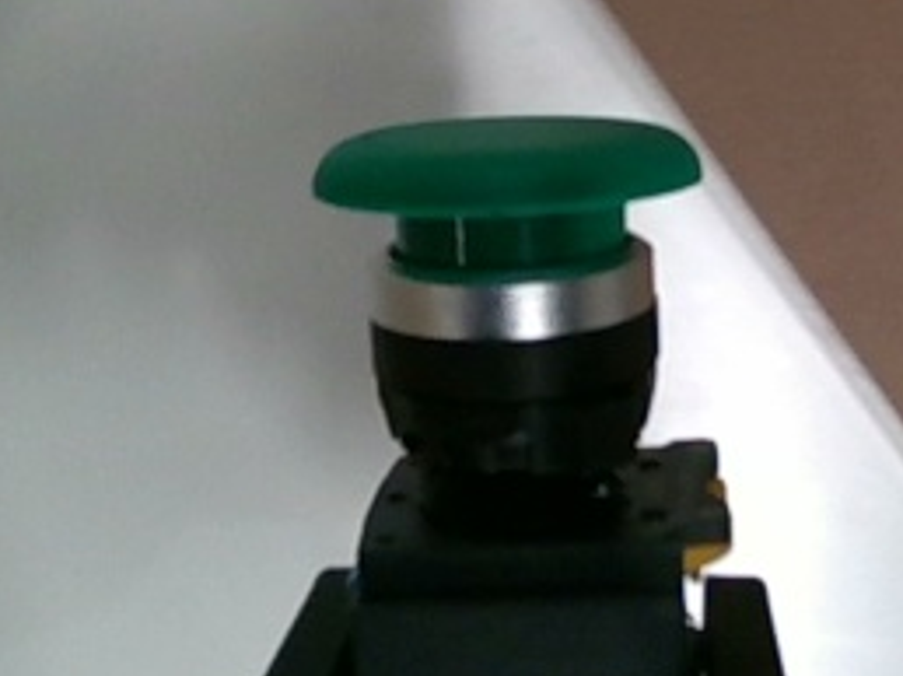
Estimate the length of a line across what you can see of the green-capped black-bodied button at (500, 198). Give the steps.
Real size: about 3.4 cm
Edges: (349, 209), (691, 185)
Size in the image = sqrt((691 - 349)^2 + (209 - 185)^2) = 343 px
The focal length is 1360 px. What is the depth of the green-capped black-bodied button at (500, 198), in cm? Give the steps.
Distance from the camera = focal length * real size / size in the image = 1360 * 3.4 / 343 = 13.5 cm
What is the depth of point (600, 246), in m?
0.14
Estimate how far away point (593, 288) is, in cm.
13.2
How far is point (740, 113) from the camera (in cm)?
25.7
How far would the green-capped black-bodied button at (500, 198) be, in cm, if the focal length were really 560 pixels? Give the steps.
Distance from the camera = focal length * real size / size in the image = 560 * 3.4 / 343 = 5.6 cm
